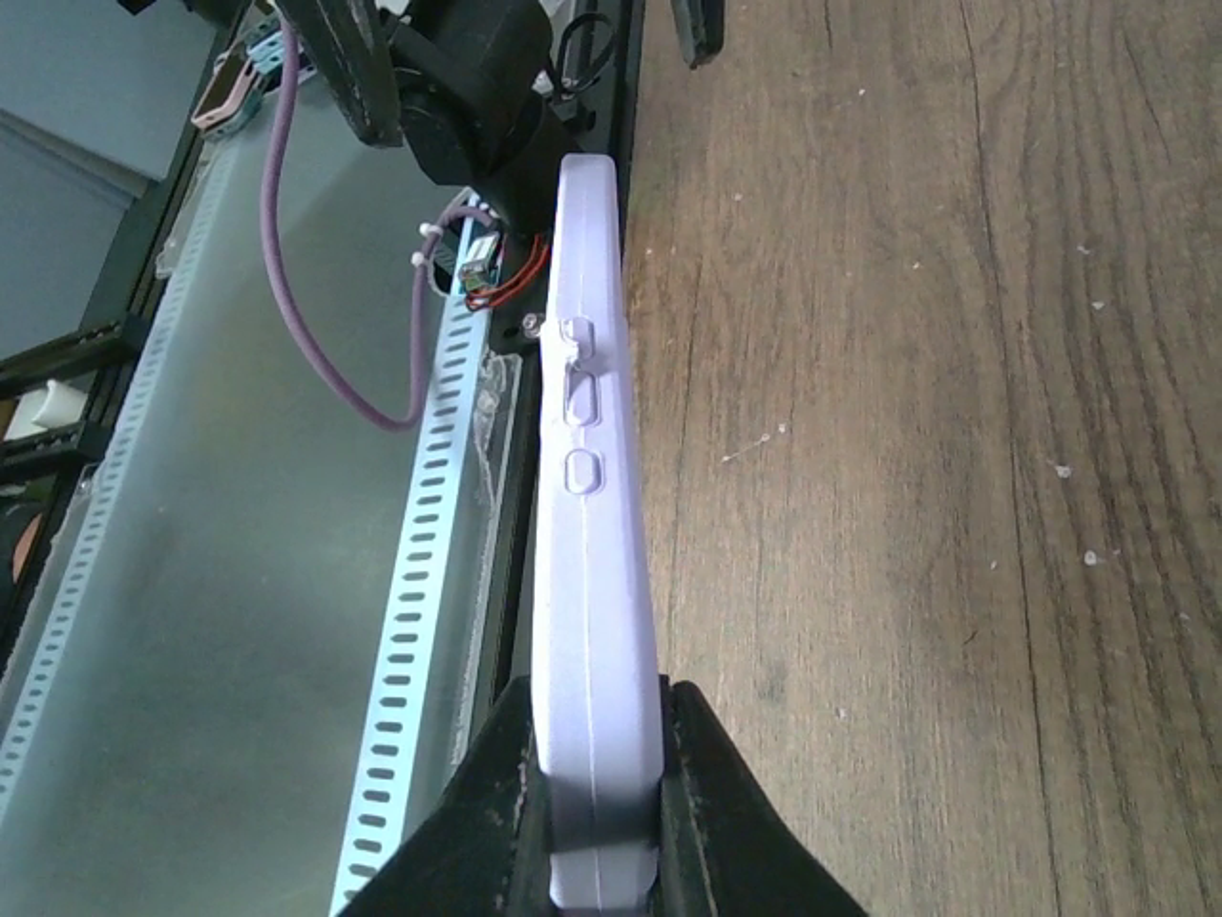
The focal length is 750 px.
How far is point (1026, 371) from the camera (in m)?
0.29
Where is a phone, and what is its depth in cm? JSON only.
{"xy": [231, 81], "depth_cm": 76.1}
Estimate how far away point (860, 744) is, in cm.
26.9
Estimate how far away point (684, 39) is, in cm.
13.8
